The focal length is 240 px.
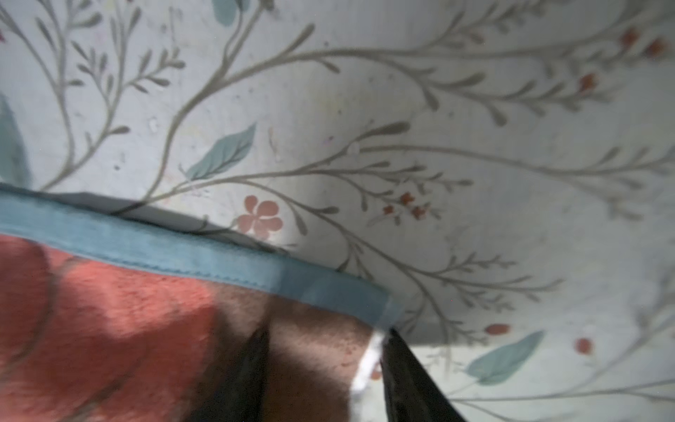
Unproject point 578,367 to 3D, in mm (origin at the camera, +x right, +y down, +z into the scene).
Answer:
(96, 57, 89)

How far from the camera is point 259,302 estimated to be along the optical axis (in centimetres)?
8.8

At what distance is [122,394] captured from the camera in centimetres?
8.3

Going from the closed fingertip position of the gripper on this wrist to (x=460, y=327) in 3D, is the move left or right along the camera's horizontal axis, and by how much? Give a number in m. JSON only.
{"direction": "right", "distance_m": 0.052}

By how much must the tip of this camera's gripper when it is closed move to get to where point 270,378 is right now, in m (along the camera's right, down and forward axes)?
(-0.015, -0.004, -0.027)

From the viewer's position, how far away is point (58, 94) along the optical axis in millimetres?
73

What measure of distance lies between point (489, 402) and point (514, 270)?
6.4 centimetres

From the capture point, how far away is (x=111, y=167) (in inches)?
3.17

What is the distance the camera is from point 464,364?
0.313 ft

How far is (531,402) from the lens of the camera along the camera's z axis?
9.9cm

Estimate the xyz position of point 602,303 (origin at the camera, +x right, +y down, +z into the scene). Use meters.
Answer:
(0.092, 0.031, 0.079)

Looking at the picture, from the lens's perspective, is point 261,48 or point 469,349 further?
point 469,349

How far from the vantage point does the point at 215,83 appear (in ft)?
0.222

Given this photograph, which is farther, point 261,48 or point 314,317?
point 314,317

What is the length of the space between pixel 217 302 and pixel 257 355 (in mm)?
24

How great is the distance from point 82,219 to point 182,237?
0.114 ft

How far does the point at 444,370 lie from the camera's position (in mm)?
98

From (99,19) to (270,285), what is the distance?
8.8cm

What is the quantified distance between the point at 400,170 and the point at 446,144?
1.4 centimetres

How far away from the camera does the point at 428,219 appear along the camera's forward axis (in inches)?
2.96

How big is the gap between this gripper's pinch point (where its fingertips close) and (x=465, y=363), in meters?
0.058

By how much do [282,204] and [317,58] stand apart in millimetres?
41

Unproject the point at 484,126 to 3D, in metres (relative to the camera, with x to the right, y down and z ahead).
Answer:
(0.043, -0.020, 0.064)

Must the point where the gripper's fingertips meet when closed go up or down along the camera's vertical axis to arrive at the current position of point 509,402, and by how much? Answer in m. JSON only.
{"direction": "down", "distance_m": 0.028}

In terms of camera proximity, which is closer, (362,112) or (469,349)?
(362,112)
